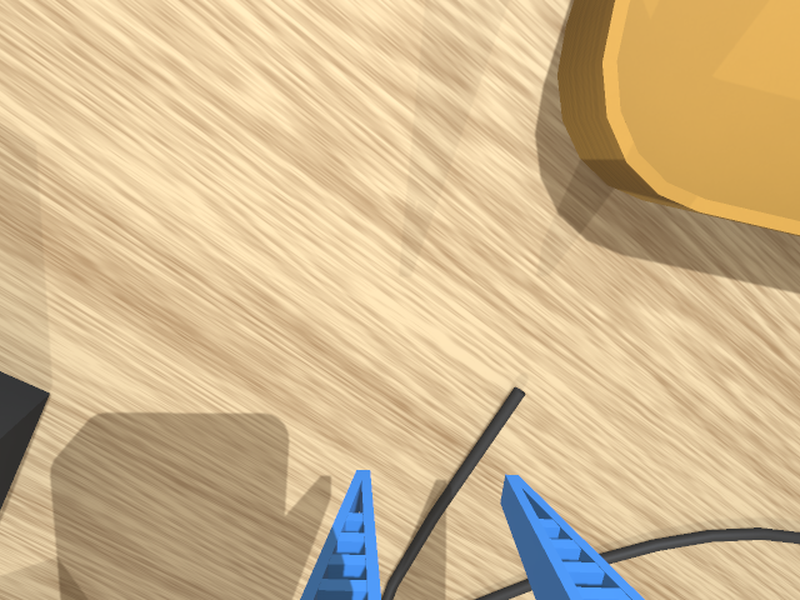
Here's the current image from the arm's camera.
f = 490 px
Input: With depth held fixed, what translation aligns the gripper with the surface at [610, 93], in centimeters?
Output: right: 3.2 cm / up: 8.3 cm
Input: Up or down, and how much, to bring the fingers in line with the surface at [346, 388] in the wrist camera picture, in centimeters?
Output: up: 0.7 cm
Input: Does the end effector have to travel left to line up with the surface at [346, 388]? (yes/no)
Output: yes
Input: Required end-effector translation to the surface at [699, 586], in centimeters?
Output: right: 10.0 cm / down: 7.0 cm / forward: 3.4 cm
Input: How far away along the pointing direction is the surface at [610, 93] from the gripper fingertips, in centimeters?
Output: 1.5 cm
